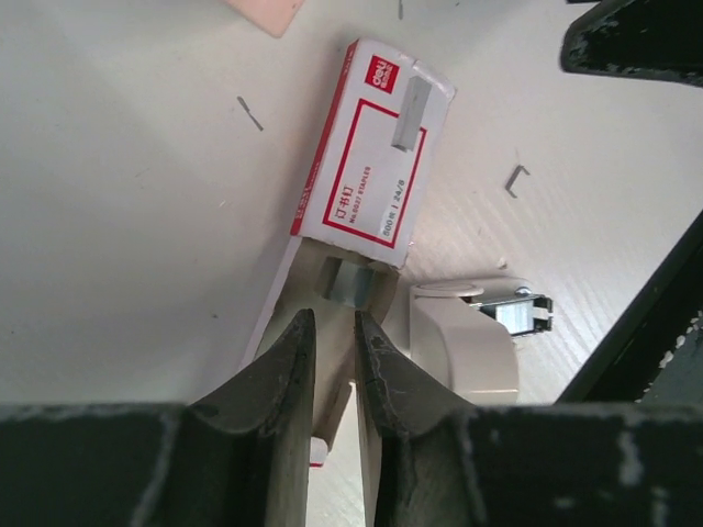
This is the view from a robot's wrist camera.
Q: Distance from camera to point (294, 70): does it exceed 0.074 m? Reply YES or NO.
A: YES
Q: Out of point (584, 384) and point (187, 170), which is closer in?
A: point (187, 170)
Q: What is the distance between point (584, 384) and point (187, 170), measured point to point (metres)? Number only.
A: 0.203
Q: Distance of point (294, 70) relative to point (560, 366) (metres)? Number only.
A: 0.169
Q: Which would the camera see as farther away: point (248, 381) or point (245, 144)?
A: point (245, 144)
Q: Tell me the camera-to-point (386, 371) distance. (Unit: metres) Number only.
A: 0.094
